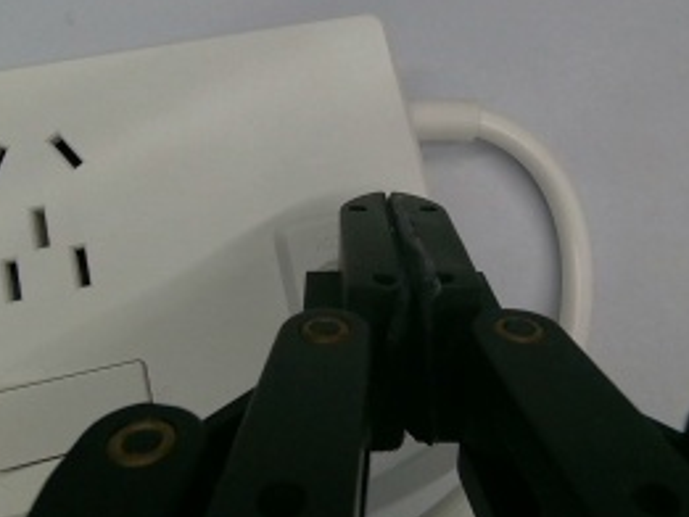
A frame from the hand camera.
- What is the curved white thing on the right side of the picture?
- A power cable
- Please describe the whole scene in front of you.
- A white power strip with slotted sockets lies on a pale surface, with a white cable curving out of its right end. My closed black gripper is held over the right part of the strip, casting a shadow on it.
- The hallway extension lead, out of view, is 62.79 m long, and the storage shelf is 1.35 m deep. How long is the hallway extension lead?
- 62.79 m
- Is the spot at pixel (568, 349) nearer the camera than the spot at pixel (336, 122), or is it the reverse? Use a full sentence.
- Of the spot at pixel (568, 349) and the spot at pixel (336, 122), nearest the camera position is the spot at pixel (568, 349).
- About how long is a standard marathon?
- About 42.2 km
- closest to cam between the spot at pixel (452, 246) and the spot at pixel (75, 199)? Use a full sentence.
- Comparing the spot at pixel (452, 246) with the spot at pixel (75, 199), the nearer to the camera is the spot at pixel (452, 246).
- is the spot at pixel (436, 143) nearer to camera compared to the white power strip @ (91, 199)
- Nope
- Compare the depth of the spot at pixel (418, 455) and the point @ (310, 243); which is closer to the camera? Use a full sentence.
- Comparing the spot at pixel (418, 455) with the point @ (310, 243), the nearer to the camera is the point @ (310, 243).
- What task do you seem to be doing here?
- Probably pressing a switch on a power strip
